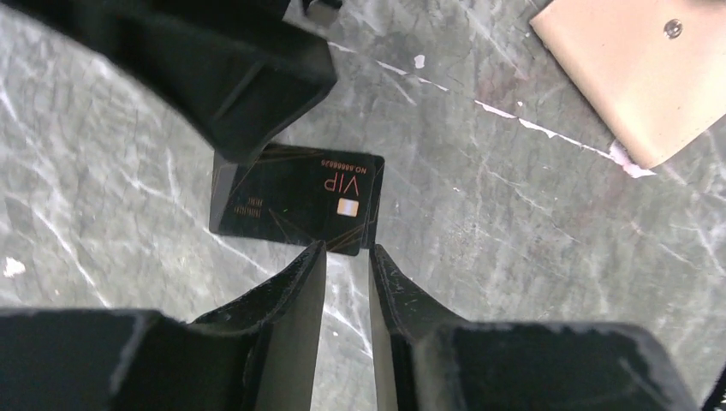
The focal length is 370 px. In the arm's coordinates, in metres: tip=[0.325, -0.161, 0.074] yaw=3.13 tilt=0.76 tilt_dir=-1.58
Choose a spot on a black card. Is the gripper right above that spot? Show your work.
Black card: pixel (294, 200)
Where the gripper would land: (351, 224)
Offset right in the picture ≈ -0.033 m
Offset up in the picture ≈ 0.014 m
Picture right, in the arm's axes = (cos(yaw), sin(yaw)) = (cos(3.13), sin(3.13)) = (-1.000, 0.012)
Picture up, in the arm's axes = (-sin(yaw), cos(yaw)) = (-0.012, -1.000)
Move = offset right * picture right + offset up * picture up = -0.033 * (-1.000, 0.012) + 0.014 * (-0.012, -1.000) = (0.033, -0.014) m
Target = tip + move = (0.325, -0.161) + (0.033, -0.014) = (0.358, -0.175) m
Length of the move = sqrt(0.033^2 + (-0.014)^2) = 0.036 m
Lined up (within 0.02 m)? 0.036 >= 0.02, so no
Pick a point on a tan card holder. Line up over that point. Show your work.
Tan card holder: pixel (639, 49)
Where the gripper would land: (351, 224)
Offset right in the picture ≈ 0.146 m
Offset up in the picture ≈ 0.095 m
Picture right, in the arm's axes = (cos(yaw), sin(yaw)) = (cos(3.13), sin(3.13)) = (-1.000, 0.012)
Picture up, in the arm's axes = (-sin(yaw), cos(yaw)) = (-0.012, -1.000)
Move = offset right * picture right + offset up * picture up = 0.146 * (-1.000, 0.012) + 0.095 * (-0.012, -1.000) = (-0.147, -0.093) m
Target = tip + move = (0.325, -0.161) + (-0.147, -0.093) = (0.178, -0.254) m
Length of the move = sqrt((-0.147)^2 + (-0.093)^2) = 0.174 m
Lined up already (within 0.02 m)? 0.174 >= 0.02, so no
